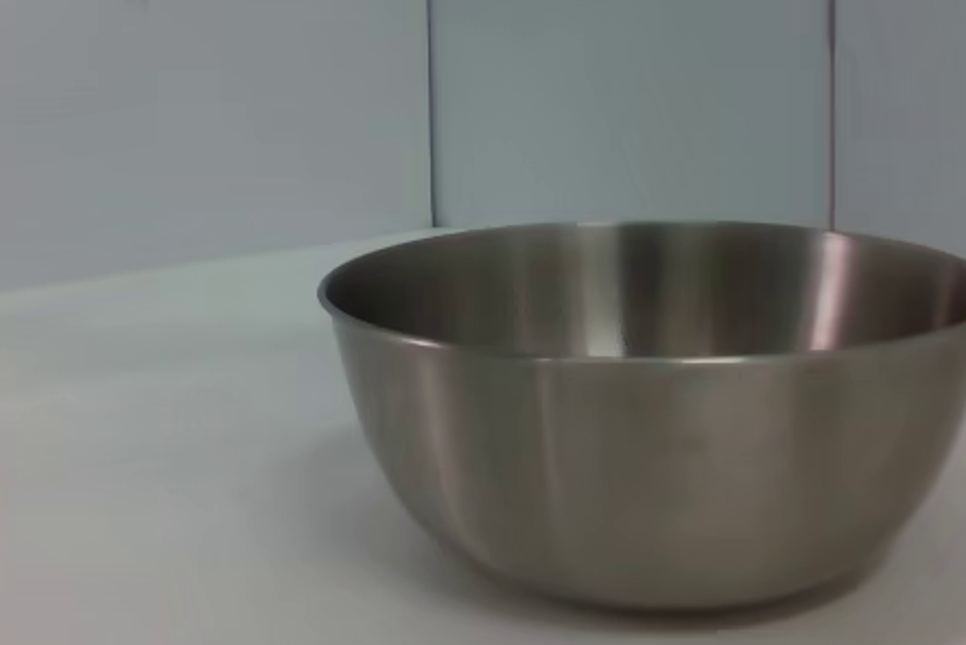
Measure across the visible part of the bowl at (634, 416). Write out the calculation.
True size ≈ 18.4 cm
Opposite edges: (359, 417), (962, 417)
Size in pixels = 962 - 359 = 603 px
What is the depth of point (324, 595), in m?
0.42
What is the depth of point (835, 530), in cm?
38.0
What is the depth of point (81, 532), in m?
0.48
